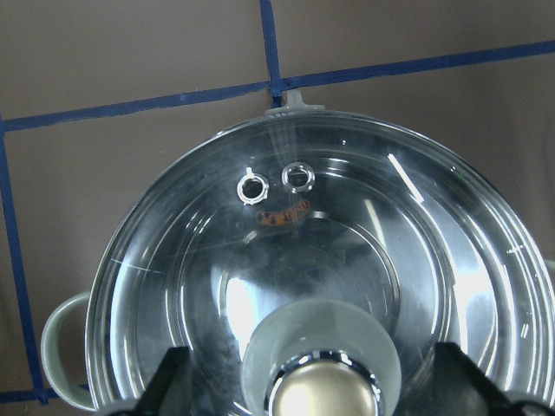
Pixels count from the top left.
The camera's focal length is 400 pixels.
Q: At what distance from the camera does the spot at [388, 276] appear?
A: 287 mm
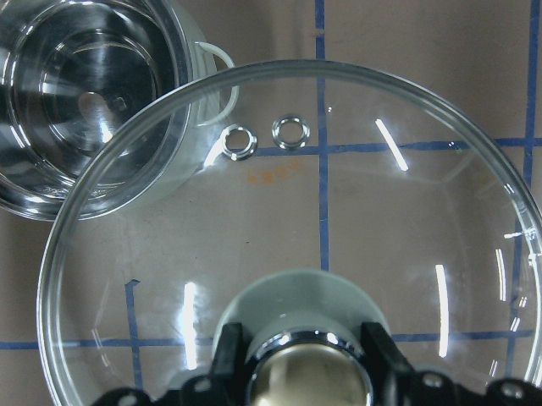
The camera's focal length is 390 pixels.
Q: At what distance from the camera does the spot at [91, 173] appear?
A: 186 mm
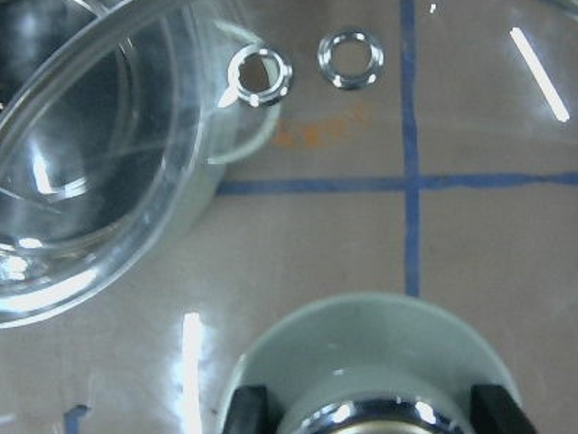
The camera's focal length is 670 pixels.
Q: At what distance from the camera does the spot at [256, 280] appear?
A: 473 mm
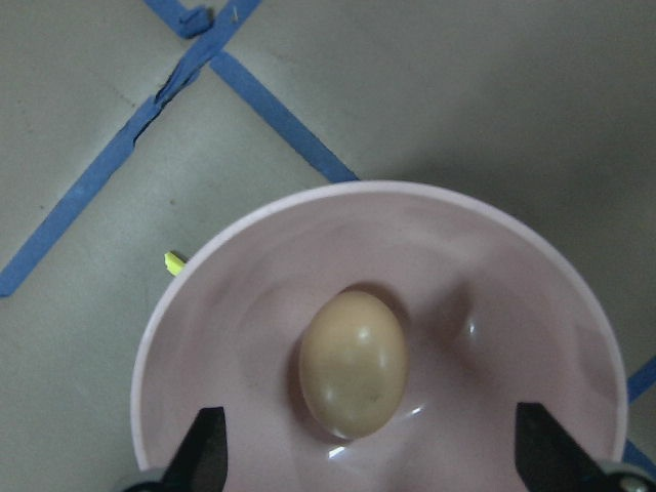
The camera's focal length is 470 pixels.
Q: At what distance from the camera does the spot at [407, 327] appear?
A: 205 mm
